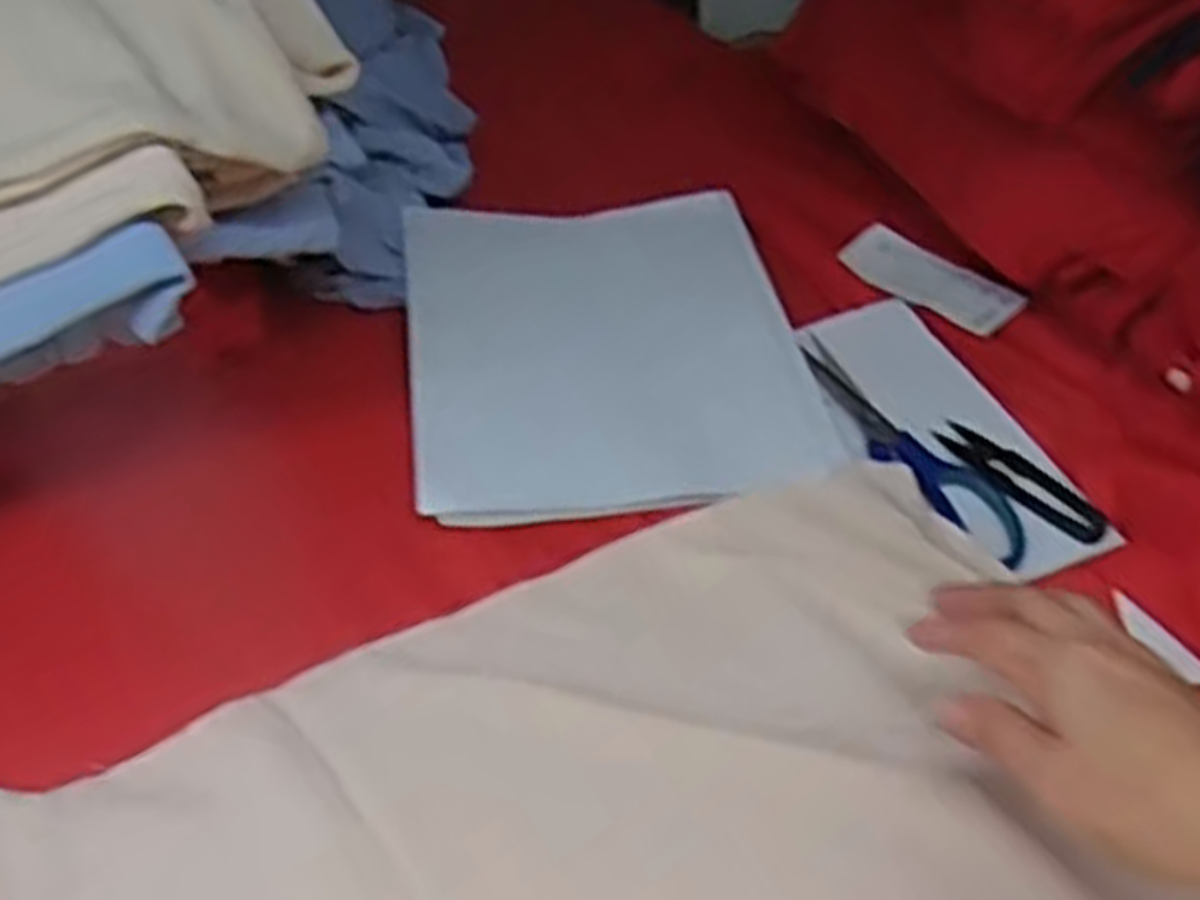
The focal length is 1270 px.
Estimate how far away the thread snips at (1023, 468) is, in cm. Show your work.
Edges: (935, 431), (1102, 538)
Physical size: about 9.9 cm
Size in the image = sqrt((1102 - 935)^2 + (538 - 431)^2) = 198 px
Distance from the camera = focal length * physical size / size in the image = 1270 * 9.9 / 198 = 63.5 cm
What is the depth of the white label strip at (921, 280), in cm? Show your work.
Edges: (849, 241), (1010, 321)
Physical size: about 10.8 cm
Size in the image = sqrt((1010 - 849)^2 + (321 - 241)^2) = 180 px
Distance from the camera = focal length * physical size / size in the image = 1270 * 10.8 / 180 = 76.2 cm
